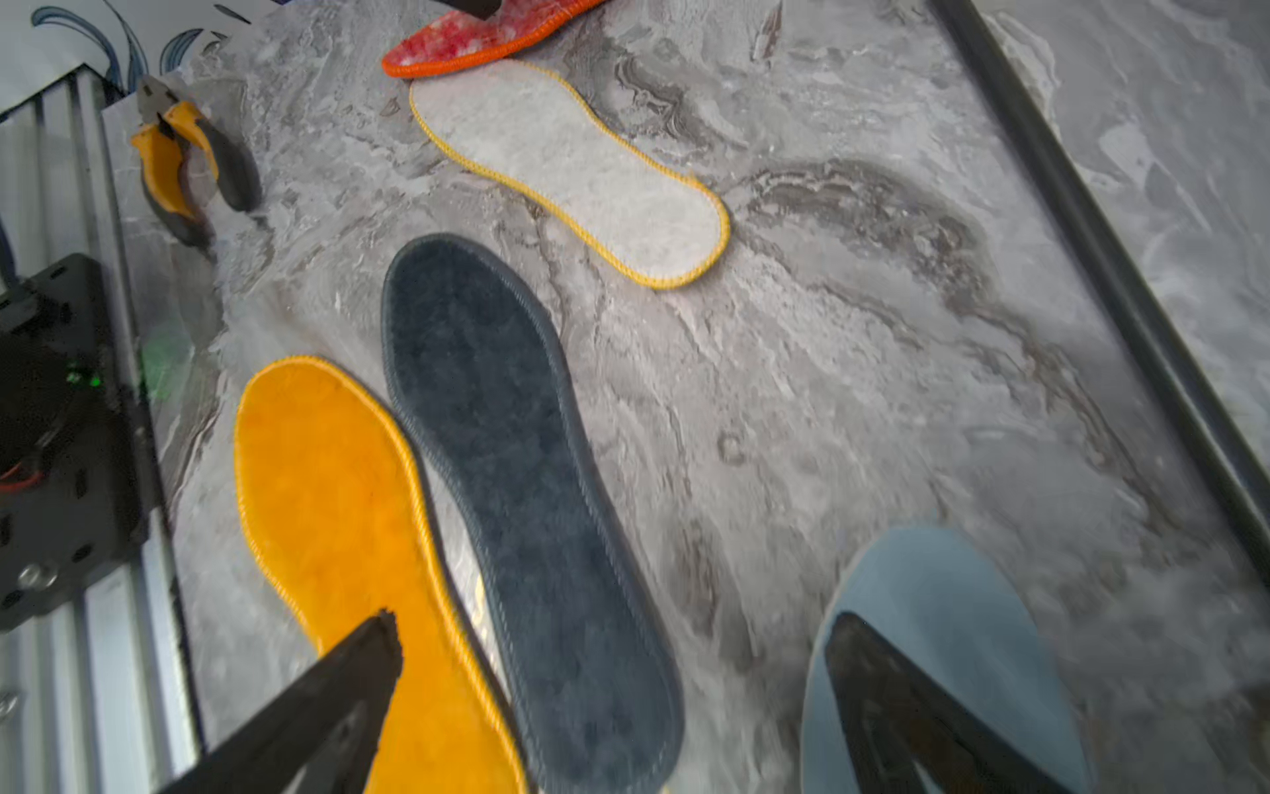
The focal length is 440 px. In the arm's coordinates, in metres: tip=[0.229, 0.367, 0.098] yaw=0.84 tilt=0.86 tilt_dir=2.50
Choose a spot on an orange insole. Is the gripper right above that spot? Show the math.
Orange insole: pixel (333, 511)
Spot straight below the gripper: (640, 616)
Gap right in the image: about -0.136 m
Gap up in the image: about 0.038 m
Image right, in the arm's axes = (cos(yaw), sin(yaw)) = (cos(0.84), sin(0.84)) = (0.667, 0.745)
Image up, in the arm's axes = (-sin(yaw), cos(yaw)) = (-0.745, 0.667)
Move = gap right * image right + gap up * image up = -0.136 * (0.667, 0.745) + 0.038 * (-0.745, 0.667) = (-0.119, -0.076) m
Goal = tip + move = (0.229, 0.367) + (-0.119, -0.076) = (0.110, 0.291) m
Distance to move = sqrt((-0.119)^2 + (-0.076)^2) = 0.141 m
Lined up (within 0.02 m)? 0.141 >= 0.02, so no
